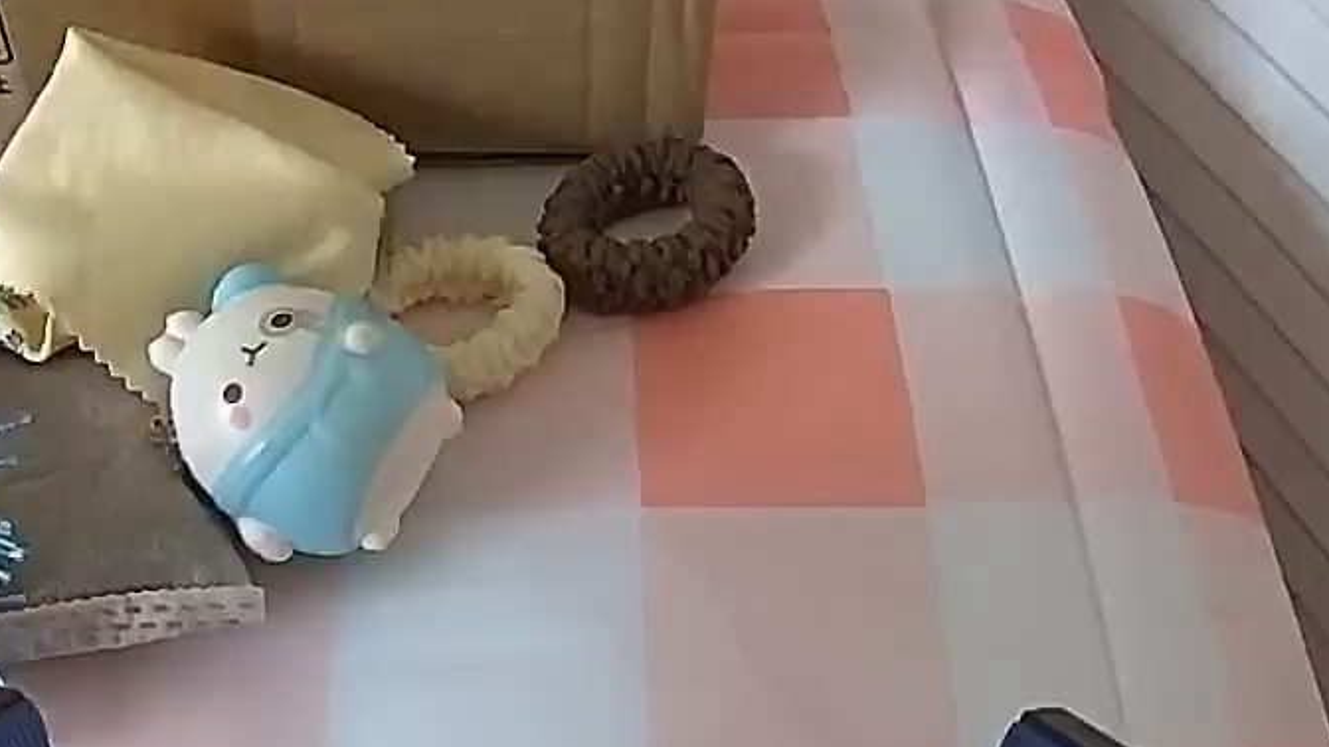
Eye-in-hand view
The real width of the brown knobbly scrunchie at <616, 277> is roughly 4.7 centimetres.
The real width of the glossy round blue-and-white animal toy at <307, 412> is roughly 4.5 centimetres.
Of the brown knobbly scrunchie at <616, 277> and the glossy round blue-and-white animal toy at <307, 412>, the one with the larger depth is the brown knobbly scrunchie.
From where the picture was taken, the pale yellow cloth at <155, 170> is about 28.2 centimetres away.
